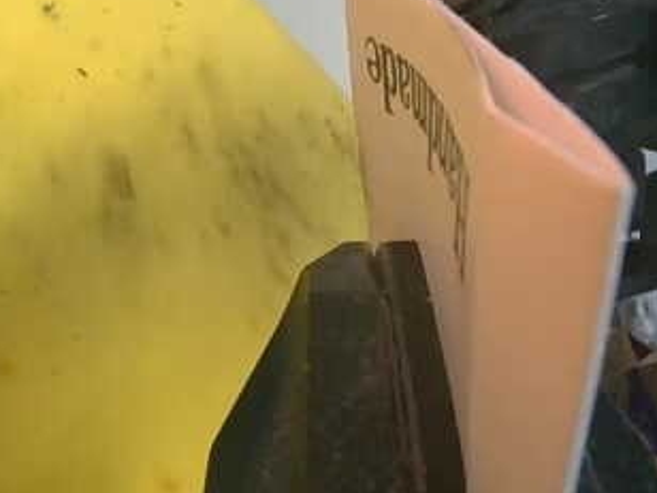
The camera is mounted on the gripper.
(1) How far does the camera sit from the point at column 376, row 340?
Solution: 7.1 centimeters
(2) Guess how far the point at column 111, row 366 is from the lens.
Solution: 20.1 centimeters
(3) What's the camera depth reading for the point at column 468, row 118?
Solution: 6.4 centimeters
(4) Length of the straight line joining the point at column 376, row 340 and the point at column 378, row 310?
Solution: 0.4 centimeters
